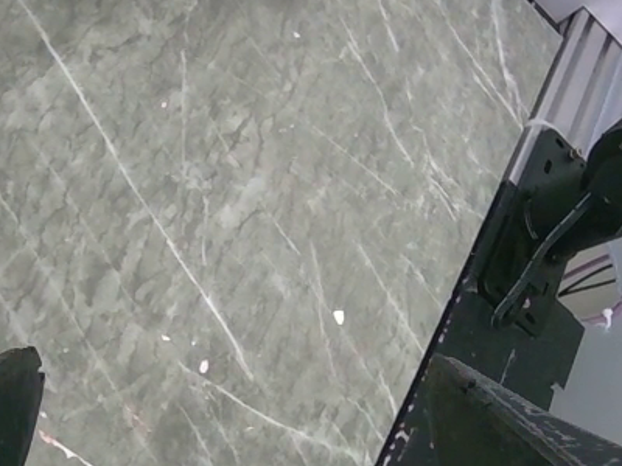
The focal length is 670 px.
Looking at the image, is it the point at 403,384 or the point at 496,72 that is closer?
the point at 403,384

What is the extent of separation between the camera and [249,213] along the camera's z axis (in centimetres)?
44.7

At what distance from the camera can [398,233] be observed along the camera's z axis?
0.512m

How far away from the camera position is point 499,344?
0.526 metres

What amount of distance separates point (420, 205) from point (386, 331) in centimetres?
11.2

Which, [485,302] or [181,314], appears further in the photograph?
[485,302]

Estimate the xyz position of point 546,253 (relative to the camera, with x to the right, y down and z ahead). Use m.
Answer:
(0.190, 0.018, 0.561)

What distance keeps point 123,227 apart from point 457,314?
10.26 inches

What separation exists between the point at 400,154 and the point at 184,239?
20.3 centimetres

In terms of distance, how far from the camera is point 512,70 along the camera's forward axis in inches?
25.75

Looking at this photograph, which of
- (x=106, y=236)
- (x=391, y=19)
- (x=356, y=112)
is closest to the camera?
(x=106, y=236)

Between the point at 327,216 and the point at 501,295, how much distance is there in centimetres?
16.2

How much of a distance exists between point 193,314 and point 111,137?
0.121 m

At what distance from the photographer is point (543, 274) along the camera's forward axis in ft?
1.850

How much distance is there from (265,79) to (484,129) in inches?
8.48

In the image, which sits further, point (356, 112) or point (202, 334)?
point (356, 112)

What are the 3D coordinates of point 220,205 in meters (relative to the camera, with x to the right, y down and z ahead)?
(-0.060, -0.017, 0.438)

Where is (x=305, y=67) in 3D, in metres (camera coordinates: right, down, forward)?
(-0.005, -0.123, 0.517)

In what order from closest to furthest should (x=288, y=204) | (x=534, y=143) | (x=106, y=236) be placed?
(x=106, y=236), (x=288, y=204), (x=534, y=143)

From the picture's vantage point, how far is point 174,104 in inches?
17.50

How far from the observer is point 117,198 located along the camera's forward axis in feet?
1.317

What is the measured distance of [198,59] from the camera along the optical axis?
0.467 m

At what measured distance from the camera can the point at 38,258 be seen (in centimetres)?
36.4
